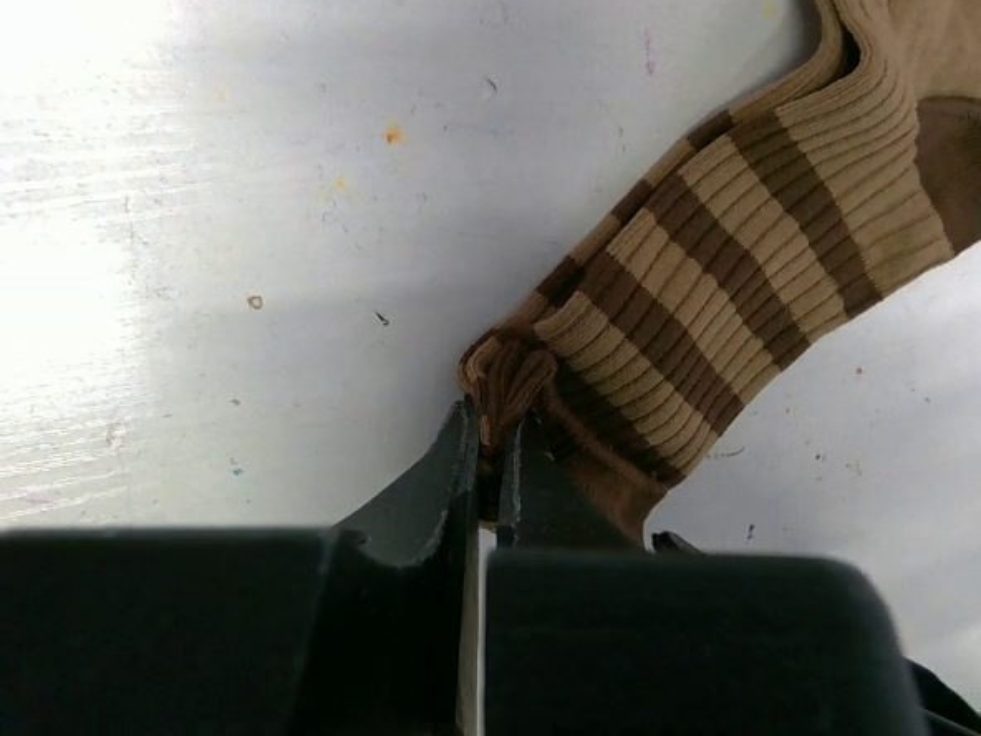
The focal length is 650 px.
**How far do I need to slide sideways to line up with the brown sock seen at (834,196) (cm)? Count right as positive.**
8

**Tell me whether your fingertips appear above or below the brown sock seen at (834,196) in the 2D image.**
below

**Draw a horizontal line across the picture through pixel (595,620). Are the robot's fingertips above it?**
yes

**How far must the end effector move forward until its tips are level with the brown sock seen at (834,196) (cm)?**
5

